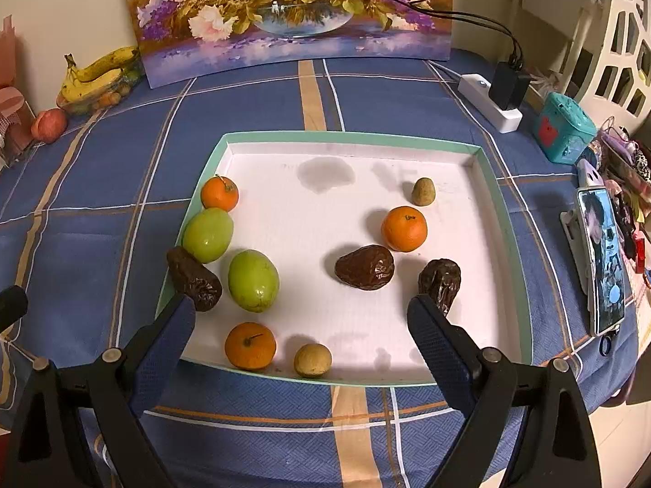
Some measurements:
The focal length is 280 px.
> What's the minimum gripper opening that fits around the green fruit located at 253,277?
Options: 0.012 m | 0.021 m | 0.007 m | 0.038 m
0.038 m
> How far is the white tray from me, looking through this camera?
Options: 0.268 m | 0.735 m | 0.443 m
0.268 m
